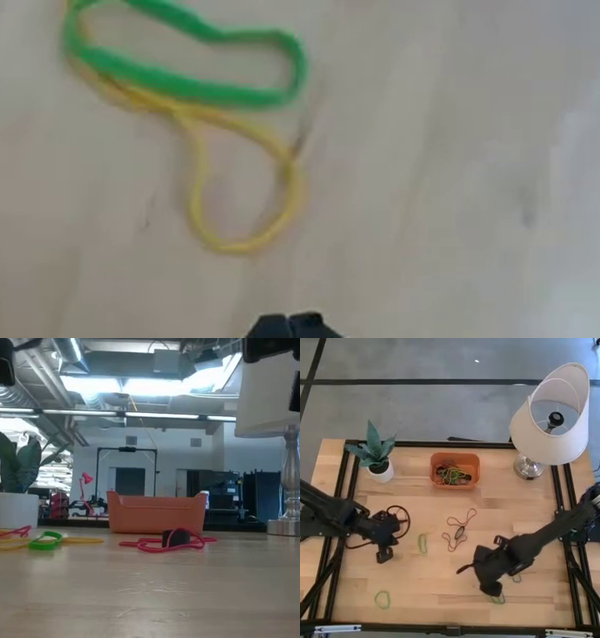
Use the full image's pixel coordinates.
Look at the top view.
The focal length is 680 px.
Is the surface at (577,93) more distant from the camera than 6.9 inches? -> Yes.
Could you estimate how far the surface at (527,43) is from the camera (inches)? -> ~10.2 inches.
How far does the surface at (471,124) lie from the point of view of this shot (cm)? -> ~24.2 centimeters.
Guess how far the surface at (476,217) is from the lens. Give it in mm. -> ~236 millimeters.
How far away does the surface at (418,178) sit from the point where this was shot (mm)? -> ~230 millimeters.
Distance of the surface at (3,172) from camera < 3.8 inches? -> No.
